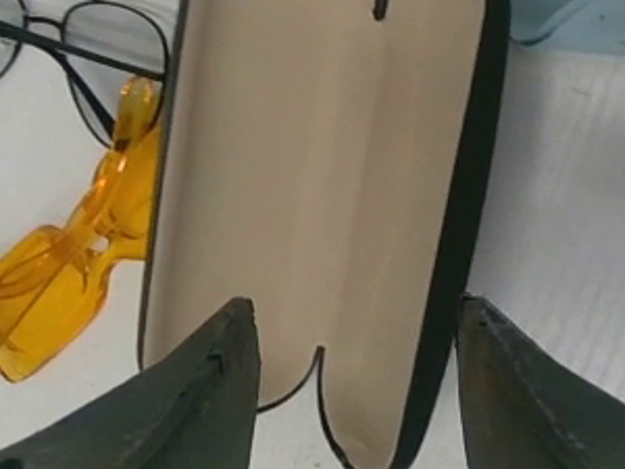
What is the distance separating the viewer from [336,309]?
0.916ft

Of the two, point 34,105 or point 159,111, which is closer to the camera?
point 159,111

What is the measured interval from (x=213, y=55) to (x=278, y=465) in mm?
150

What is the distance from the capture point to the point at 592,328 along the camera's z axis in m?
0.244

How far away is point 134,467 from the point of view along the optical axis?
0.245 ft

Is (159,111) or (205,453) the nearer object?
(205,453)

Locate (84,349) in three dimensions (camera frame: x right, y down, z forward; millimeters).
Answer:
(-90, 46, 330)

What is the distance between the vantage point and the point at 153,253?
249 millimetres

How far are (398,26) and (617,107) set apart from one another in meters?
0.070

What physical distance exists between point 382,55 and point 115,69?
0.351 feet

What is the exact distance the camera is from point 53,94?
12.54 inches

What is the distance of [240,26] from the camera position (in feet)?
0.806

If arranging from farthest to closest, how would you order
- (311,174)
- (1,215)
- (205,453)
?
(1,215) > (311,174) > (205,453)

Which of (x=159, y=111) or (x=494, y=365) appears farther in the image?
(x=159, y=111)

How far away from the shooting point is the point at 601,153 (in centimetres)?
23.5

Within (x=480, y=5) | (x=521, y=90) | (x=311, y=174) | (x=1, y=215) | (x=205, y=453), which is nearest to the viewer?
(x=205, y=453)

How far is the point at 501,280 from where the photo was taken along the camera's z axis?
254mm

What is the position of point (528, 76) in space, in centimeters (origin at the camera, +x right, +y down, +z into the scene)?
(6.5, -4.8, 24.1)

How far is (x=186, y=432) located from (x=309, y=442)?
0.210 metres

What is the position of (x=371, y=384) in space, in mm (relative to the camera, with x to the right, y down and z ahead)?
(18, 46, 248)

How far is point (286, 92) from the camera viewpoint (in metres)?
0.268

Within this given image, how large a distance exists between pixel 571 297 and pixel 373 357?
0.063m

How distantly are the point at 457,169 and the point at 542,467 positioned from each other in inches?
5.29
